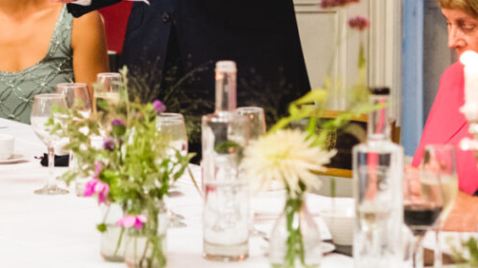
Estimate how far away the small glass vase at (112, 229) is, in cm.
414.8
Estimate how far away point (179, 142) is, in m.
4.574
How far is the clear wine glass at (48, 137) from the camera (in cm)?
505.9
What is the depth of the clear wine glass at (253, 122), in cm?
437.5
